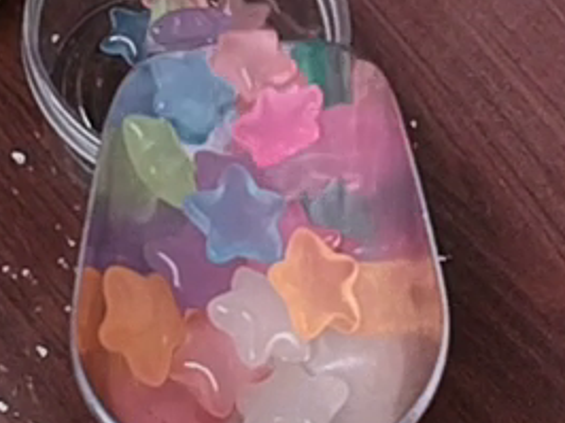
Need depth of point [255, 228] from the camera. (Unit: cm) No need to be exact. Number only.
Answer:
12
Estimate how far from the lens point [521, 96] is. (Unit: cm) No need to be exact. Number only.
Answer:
27
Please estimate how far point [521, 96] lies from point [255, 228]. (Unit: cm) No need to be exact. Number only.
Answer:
18
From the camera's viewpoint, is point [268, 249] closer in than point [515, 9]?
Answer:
yes
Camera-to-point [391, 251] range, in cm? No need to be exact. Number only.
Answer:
12
